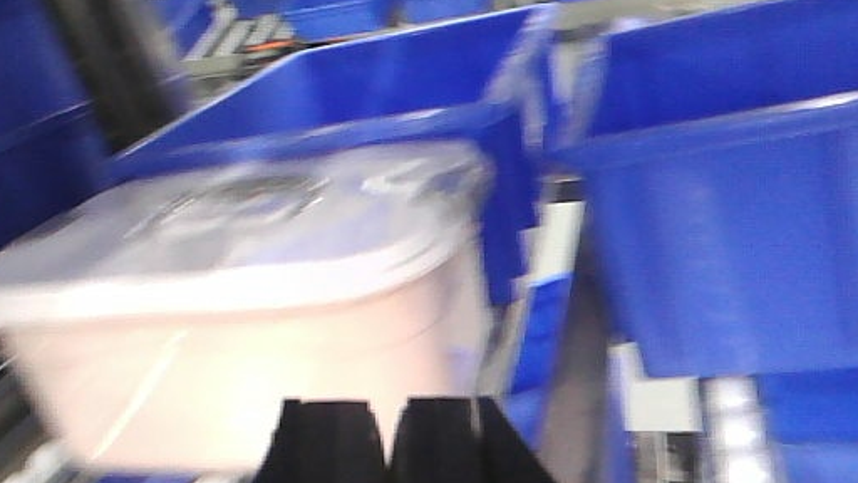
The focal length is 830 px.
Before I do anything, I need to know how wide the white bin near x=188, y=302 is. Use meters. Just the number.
0.298
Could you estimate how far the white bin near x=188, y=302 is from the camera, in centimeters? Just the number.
42.9
